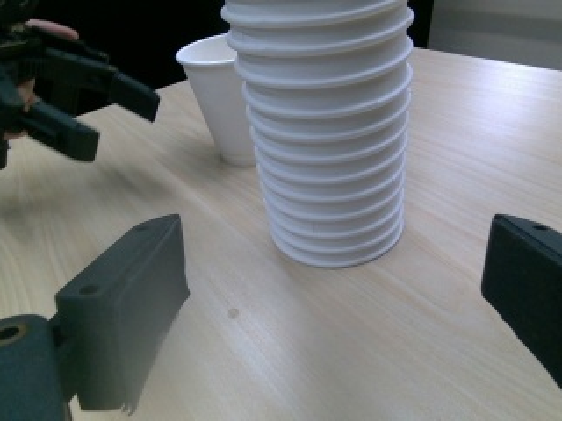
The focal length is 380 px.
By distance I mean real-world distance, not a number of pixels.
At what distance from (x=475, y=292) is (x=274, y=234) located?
11.7cm

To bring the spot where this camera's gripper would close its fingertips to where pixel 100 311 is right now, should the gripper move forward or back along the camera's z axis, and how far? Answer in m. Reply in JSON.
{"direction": "back", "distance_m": 0.047}

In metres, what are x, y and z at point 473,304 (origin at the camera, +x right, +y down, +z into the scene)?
(0.097, 0.047, 0.186)

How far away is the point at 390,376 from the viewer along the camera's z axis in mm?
164

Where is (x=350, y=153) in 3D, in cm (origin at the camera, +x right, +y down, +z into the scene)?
(3.3, -2.7, 17.9)

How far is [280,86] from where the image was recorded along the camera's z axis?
16.1 cm

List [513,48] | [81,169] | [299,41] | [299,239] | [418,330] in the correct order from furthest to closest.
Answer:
[513,48] → [81,169] → [299,239] → [418,330] → [299,41]

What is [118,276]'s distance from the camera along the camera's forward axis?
70mm

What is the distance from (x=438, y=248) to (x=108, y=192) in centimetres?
26.6

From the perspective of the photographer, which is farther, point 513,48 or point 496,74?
point 513,48

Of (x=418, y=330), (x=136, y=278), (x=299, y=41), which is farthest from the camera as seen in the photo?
(x=418, y=330)

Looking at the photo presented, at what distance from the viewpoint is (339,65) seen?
0.155 m

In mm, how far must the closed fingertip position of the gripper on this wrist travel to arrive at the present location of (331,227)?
91

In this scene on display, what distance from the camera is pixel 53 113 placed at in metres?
0.225

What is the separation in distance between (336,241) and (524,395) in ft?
0.352

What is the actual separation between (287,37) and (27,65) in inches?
8.49

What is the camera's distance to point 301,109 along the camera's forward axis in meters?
0.167

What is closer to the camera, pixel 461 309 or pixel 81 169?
pixel 461 309

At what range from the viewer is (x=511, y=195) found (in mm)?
250

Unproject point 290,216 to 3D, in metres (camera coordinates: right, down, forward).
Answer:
(0.006, 0.003, 0.209)

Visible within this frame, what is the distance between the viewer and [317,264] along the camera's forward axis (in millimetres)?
220

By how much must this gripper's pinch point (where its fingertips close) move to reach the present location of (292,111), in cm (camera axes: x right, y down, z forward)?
(-0.9, -5.0, 5.6)

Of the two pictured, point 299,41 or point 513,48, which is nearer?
point 299,41

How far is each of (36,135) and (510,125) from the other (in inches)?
14.21

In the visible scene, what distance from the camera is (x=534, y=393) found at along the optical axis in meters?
0.148

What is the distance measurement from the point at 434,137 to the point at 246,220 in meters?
0.183

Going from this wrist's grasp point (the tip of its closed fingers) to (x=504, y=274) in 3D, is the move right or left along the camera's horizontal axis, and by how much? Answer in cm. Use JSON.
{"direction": "right", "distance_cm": 3.8}
